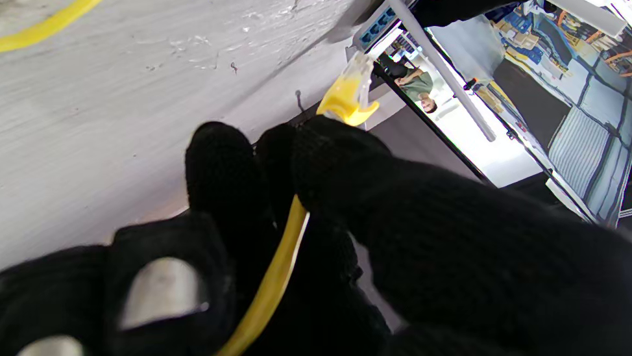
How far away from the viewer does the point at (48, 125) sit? From the viewpoint of this photo, the point at (48, 125) is 18.2 cm away.
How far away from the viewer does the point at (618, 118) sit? From the viewpoint of this photo, the point at (618, 118) is 202.0 cm away.
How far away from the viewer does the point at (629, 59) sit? From the viewpoint of this photo, the point at (629, 59) is 247.5 cm away.
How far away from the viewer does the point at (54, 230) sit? From the viewpoint of this photo, the point at (54, 230) is 31.0 cm away.
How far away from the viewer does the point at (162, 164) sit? From the viewpoint of this photo, the point at (162, 164) is 37.9 cm away.
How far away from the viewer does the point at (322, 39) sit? From the viewpoint of this photo, the point at (322, 39) is 41.8 cm away.
